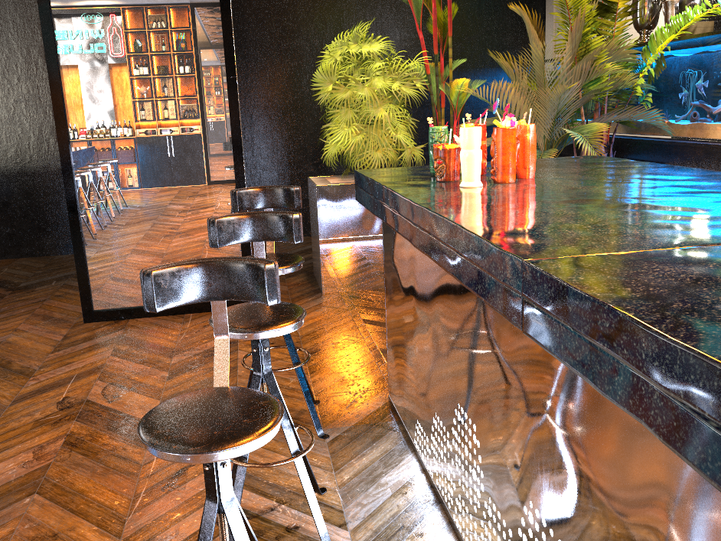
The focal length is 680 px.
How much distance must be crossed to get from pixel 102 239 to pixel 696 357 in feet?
15.3

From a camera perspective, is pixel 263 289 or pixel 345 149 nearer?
pixel 263 289

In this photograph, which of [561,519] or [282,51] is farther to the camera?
[282,51]

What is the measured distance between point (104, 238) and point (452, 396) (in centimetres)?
344

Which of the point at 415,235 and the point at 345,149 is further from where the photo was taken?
the point at 345,149

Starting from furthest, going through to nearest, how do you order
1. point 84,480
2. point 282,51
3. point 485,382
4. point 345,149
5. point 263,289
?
point 282,51
point 345,149
point 84,480
point 485,382
point 263,289

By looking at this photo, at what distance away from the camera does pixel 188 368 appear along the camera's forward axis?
3.99 meters

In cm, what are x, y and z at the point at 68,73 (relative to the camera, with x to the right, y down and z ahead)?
(-199, -134, 458)

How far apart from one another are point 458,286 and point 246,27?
6027 millimetres

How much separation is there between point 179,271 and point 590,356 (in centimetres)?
100

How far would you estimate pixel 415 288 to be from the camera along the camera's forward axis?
2.65 metres

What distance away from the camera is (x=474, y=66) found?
7777mm

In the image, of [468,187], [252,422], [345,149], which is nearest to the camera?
[252,422]

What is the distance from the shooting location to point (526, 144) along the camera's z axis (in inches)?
98.0

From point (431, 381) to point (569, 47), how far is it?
13.0 feet

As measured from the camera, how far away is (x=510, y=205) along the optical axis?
1929 mm

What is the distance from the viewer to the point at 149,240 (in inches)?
194

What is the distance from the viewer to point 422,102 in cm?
777

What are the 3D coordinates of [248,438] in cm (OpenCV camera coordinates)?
(-23, 35, 141)

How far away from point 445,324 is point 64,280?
16.6 ft

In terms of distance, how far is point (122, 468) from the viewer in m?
2.89

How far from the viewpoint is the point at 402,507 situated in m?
2.53

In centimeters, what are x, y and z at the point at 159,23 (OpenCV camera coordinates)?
(-137, -169, 461)
